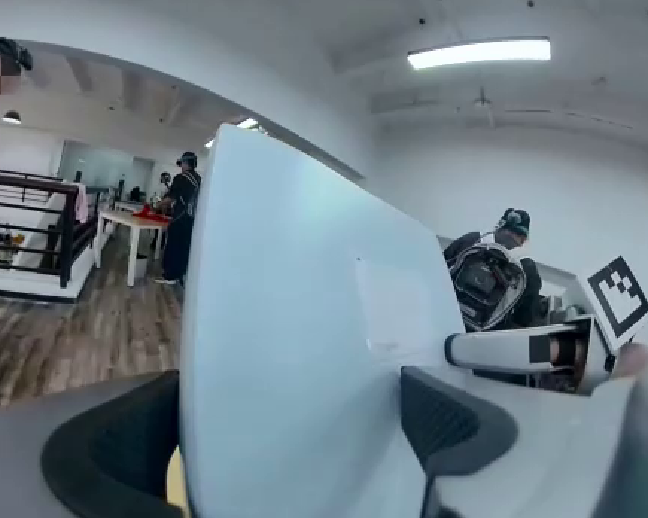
> Please compute the straight-line distance between the spot at [380, 104] and the spot at [128, 329]. I need it in centimetres. Round it.
421 centimeters
> Depth of the spot at [128, 329] from the viewer? I need it in centimetres. Round it.
135 centimeters
> what depth is the spot at [404, 164] at
I need it in centimetres. Round it.
324 centimeters
> Work out how far the spot at [340, 146] is from the camera's viewpoint. I need it in centimetres. Round it.
298 centimeters
> Please verify whether the lens is less than 200 centimeters from the spot at [380, 104]. (Y/N)
N
> Nearer to camera: the spot at [440, 115], or the spot at [374, 171]?
The spot at [440, 115]
> What's the distance to the spot at [210, 97] from the camera position? I need it in centimetres. Round it.
178 centimeters
